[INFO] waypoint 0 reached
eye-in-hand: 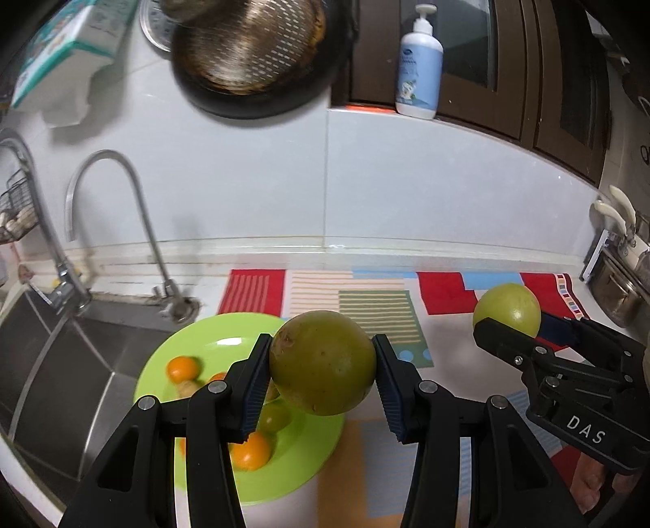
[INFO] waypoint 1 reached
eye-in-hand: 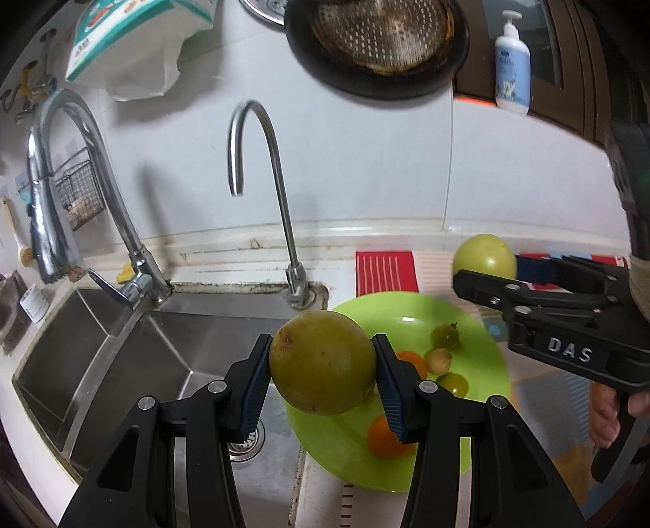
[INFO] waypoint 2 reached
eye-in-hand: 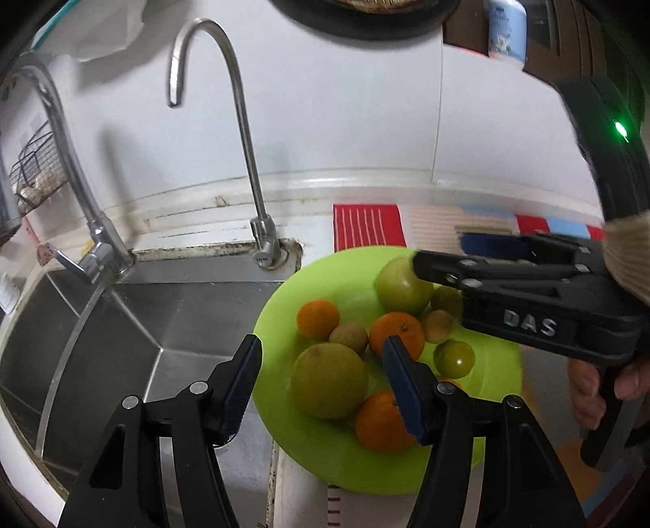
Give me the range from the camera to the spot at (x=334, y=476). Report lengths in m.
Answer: 0.109 metres
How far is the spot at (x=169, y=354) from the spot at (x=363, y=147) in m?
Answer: 0.500 metres
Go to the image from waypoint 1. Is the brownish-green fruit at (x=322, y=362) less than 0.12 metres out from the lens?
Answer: yes
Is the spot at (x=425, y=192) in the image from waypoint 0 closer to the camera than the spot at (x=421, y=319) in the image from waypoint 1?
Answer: no
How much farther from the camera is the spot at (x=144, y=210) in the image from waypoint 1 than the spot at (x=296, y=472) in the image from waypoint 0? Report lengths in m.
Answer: 0.229 metres
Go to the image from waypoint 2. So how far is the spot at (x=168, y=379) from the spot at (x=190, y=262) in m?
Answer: 0.252 metres
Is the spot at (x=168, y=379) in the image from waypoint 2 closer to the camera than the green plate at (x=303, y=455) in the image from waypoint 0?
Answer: no
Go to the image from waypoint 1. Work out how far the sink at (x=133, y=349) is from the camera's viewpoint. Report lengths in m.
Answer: 0.325 metres
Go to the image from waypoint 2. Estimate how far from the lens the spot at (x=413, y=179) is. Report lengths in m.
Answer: 0.311 metres
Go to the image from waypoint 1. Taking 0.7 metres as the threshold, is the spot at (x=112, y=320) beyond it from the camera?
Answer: no
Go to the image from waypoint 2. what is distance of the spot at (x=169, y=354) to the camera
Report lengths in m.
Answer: 0.417 metres
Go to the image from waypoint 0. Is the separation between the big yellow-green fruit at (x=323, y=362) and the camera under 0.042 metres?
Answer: no
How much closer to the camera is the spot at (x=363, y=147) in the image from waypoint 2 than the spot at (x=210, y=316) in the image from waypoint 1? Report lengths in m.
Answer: 0.060 metres
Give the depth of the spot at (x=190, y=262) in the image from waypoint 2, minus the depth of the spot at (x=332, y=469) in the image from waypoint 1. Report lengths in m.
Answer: 0.167 metres
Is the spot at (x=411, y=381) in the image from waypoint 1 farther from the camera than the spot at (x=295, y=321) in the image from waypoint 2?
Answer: no
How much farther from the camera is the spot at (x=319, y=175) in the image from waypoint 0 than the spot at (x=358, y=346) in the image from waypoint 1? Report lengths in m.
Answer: 0.218 metres
